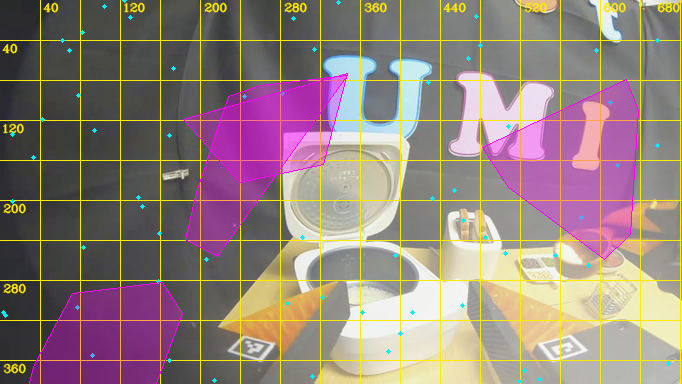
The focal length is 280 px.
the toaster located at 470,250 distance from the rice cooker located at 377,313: 12.5in
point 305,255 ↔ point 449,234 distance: 13.1in
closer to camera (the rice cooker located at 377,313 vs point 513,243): The rice cooker located at 377,313
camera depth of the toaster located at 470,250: 21.4in
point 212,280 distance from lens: 39.3in
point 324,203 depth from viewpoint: 20.4in
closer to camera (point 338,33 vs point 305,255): Point 305,255
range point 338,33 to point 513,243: 39.7in
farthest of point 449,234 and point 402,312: Point 449,234
